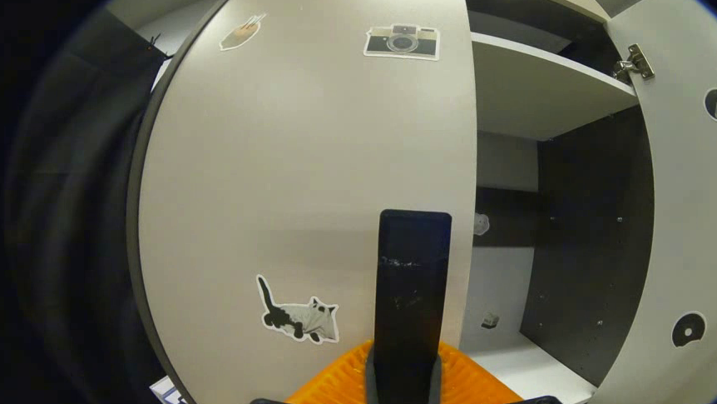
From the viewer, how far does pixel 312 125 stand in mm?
169

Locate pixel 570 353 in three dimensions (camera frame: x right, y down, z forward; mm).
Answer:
(309, 263, 242)

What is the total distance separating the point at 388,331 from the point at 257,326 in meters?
0.103

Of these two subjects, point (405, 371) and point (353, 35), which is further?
point (353, 35)

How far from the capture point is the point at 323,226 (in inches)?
6.47

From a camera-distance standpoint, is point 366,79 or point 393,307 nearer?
point 393,307

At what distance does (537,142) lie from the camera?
1.388 ft

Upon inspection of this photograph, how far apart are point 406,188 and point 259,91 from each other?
137 mm

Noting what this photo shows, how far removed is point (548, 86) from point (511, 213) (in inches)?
11.76

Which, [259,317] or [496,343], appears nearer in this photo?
[259,317]

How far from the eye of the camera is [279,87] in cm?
17.5

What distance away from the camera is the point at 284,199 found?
168mm

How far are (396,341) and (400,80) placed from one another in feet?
0.602

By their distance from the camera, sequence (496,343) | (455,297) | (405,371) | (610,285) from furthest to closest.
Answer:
(496,343), (610,285), (455,297), (405,371)

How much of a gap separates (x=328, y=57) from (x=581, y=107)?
12.19 inches

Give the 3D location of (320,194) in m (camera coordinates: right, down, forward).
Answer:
(-0.024, -0.005, 0.166)

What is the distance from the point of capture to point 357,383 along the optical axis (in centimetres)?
9.1

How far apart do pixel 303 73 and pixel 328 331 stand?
0.206 metres

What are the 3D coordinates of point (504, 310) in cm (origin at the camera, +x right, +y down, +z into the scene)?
(28.5, 24.7, 43.2)

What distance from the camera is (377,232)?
6.29 inches

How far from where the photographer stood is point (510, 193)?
1.449ft

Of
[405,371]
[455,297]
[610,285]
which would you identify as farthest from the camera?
[610,285]

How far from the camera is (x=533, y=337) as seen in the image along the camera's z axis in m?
0.361
